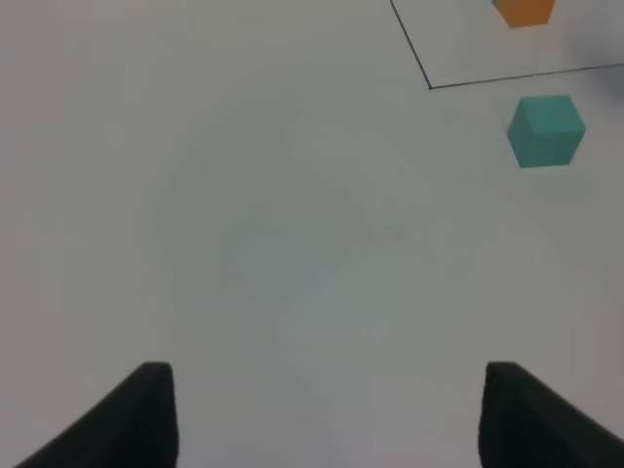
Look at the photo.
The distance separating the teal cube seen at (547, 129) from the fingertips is 395 mm.
